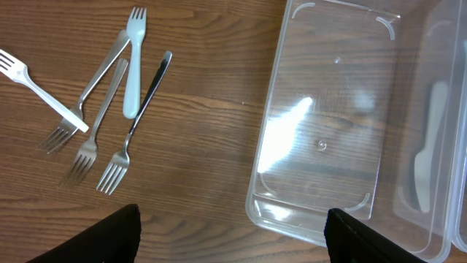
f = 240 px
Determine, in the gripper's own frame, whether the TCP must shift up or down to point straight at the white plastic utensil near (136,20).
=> You'd move up.
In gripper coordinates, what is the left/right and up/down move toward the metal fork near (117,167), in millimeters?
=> It's 151 mm to the left and 104 mm down in the gripper's frame.
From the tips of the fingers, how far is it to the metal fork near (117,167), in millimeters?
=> About 260 mm.
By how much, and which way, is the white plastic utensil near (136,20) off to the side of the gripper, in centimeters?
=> Just about 13.4 cm to the left.
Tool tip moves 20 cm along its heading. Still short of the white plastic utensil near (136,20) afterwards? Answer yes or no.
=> Yes.
